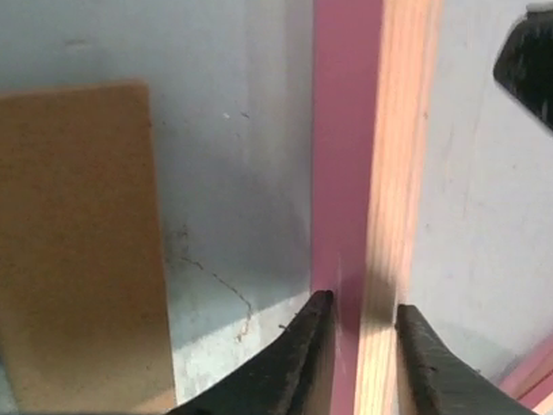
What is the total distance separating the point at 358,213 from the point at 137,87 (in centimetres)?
5.6

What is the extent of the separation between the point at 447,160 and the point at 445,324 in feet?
0.235

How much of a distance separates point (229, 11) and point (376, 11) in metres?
0.027

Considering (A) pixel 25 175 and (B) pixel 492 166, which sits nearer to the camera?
(A) pixel 25 175

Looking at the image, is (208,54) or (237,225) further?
(237,225)

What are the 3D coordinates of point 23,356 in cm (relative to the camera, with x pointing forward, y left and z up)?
(10.9, 4.4, -2.6)

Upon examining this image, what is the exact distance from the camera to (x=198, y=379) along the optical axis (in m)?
0.145

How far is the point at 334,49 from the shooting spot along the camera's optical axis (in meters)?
0.122

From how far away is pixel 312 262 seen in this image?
0.152 metres

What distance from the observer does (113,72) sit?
105mm

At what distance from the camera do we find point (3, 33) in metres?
0.094

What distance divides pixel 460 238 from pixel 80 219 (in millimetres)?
128

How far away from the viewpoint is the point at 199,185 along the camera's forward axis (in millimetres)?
123

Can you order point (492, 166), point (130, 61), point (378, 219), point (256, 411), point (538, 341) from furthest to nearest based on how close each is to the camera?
point (538, 341)
point (492, 166)
point (378, 219)
point (130, 61)
point (256, 411)

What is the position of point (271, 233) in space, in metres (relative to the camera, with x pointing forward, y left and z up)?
(0.141, 0.001, -0.006)

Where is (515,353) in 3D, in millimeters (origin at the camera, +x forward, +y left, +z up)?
(264, -116, -70)

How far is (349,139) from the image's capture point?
127 millimetres

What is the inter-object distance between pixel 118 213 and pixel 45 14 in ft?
0.110

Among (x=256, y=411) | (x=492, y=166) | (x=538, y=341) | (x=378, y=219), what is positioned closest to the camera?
(x=256, y=411)

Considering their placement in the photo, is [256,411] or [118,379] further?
[118,379]

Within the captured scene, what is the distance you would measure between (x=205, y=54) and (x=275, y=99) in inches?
0.75

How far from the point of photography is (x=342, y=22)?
11.8 centimetres

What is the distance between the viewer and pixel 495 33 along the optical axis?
6.24 inches
